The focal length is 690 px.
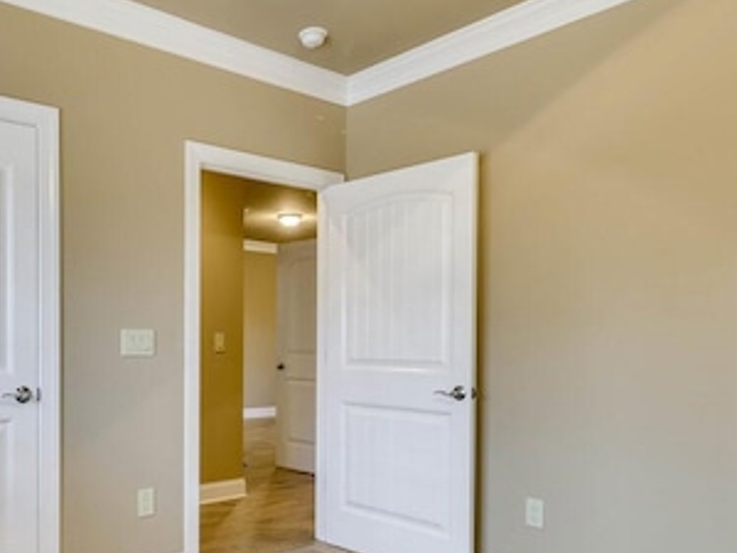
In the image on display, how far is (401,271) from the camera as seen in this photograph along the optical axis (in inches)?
139

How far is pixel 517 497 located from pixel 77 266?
2.19m

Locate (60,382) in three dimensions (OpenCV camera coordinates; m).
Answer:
(-1.28, 0.43, 2.66)

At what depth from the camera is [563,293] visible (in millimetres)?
3145

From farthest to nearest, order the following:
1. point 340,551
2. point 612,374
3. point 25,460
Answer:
1. point 340,551
2. point 612,374
3. point 25,460

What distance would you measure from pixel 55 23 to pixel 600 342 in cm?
260

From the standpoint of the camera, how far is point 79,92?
2875mm

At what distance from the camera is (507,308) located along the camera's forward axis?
3.32 m

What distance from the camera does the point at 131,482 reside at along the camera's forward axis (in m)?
2.89

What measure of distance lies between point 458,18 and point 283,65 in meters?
0.88

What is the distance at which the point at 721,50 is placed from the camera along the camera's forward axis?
284cm

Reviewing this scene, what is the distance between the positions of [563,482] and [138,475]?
1.85m

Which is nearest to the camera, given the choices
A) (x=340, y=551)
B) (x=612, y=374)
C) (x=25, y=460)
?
(x=25, y=460)

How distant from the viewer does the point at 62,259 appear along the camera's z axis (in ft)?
8.95

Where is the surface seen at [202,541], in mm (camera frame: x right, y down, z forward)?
(-940, 1509, 3688)

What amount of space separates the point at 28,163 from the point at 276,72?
1459mm

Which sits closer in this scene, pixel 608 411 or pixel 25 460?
pixel 25 460

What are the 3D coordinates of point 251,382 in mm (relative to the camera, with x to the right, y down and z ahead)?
(-1707, 1532, 9749)

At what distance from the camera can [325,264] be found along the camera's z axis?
153 inches

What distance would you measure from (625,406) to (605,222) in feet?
2.43

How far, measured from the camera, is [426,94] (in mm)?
3700

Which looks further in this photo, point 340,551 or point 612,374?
point 340,551

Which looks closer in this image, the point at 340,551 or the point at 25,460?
the point at 25,460
